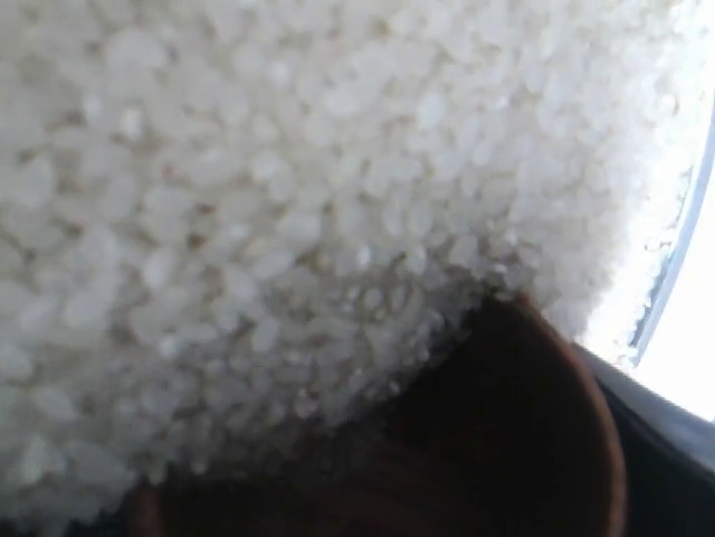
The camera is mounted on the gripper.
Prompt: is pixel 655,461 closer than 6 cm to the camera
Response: No.

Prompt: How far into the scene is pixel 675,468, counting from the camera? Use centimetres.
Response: 7 cm.

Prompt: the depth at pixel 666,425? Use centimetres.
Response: 8 cm.

